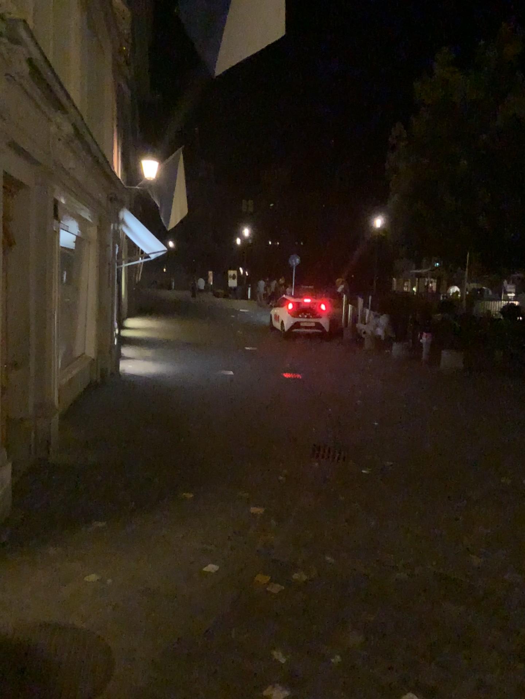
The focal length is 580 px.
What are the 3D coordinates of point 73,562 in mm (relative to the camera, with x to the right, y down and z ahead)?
(-1064, 1253, 3307)

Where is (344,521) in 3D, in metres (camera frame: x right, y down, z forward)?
(0.59, 1.29, 4.17)

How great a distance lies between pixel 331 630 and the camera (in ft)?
9.09

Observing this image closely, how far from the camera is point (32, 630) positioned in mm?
2637

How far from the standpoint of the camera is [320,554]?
3.61m

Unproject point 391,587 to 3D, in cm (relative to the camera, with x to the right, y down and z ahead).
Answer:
(71, 135, 321)

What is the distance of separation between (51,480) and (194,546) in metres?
1.66

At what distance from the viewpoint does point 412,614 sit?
294 cm

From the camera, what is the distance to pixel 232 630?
2732 millimetres

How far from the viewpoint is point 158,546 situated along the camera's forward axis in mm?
3592

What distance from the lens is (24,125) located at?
420cm

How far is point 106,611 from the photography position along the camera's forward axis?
2822 mm

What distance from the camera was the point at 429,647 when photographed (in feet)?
8.77

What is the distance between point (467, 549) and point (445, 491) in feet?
3.81
